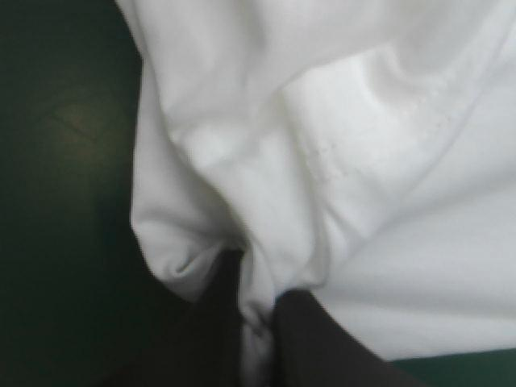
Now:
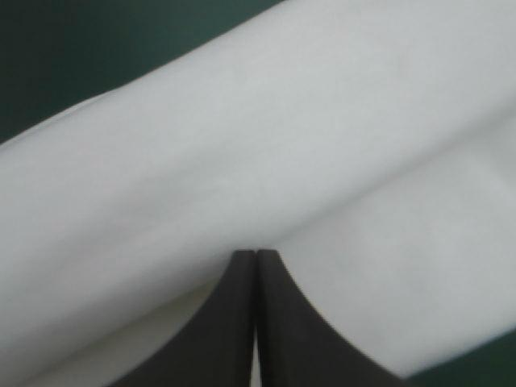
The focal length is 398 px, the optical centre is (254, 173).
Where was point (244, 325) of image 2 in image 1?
on the gripper
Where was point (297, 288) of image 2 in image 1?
on the gripper
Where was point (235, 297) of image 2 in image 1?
on the gripper
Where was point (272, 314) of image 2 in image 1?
on the gripper
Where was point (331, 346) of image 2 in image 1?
on the gripper
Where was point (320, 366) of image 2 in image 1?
on the gripper
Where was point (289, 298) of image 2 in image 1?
on the gripper
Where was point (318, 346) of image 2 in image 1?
on the gripper
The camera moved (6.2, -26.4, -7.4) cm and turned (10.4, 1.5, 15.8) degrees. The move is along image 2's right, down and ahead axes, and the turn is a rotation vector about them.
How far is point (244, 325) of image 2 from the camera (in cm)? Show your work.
In image 1: it moves with the camera, so can't triangulate
Depth by eye ~ 7.9 cm
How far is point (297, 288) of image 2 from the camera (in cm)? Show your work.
In image 1: it moves with the camera, so can't triangulate
Depth by eye ~ 9.3 cm
